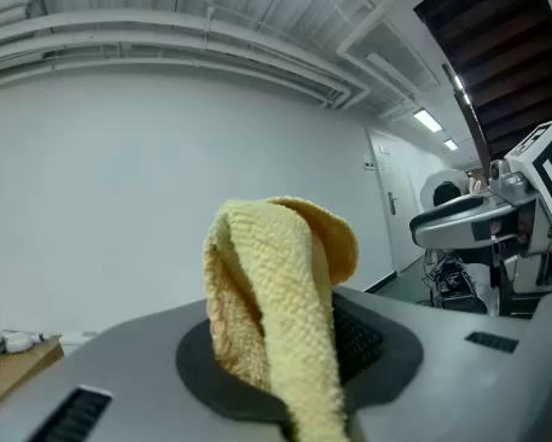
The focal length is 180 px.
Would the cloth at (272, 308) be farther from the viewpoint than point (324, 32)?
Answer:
no
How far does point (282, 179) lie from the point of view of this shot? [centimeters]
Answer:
I'd say 153.2 centimeters.
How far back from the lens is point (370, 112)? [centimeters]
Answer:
About 235.2 centimeters.
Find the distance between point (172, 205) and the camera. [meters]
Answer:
Depth: 1.143 meters.
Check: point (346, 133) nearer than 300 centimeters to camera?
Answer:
yes
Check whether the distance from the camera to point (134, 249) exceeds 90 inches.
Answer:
no
